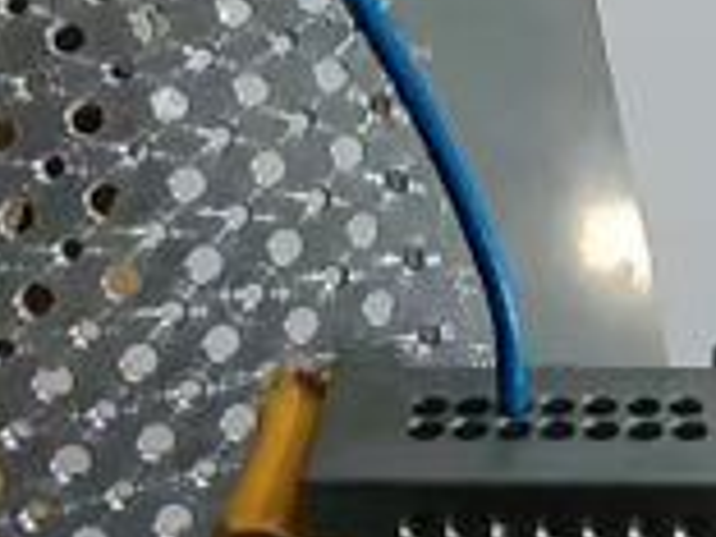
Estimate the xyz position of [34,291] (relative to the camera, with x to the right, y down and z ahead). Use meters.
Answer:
(-0.077, 0.005, 0.344)

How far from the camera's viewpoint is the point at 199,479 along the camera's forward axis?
0.348 meters

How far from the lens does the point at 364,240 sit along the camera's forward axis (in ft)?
1.149

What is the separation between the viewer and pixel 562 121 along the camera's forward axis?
35.3 centimetres

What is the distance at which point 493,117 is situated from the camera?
1.151 ft

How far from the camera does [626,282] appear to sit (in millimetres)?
355

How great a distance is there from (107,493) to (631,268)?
141mm

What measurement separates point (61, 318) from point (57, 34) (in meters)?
0.068

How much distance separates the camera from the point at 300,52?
13.59 inches

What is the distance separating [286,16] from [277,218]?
0.050 m

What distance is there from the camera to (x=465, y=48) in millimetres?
349

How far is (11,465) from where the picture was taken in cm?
34.2

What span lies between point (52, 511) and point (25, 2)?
0.399 feet

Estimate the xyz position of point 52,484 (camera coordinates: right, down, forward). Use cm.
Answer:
(-7.2, 5.1, 34.3)
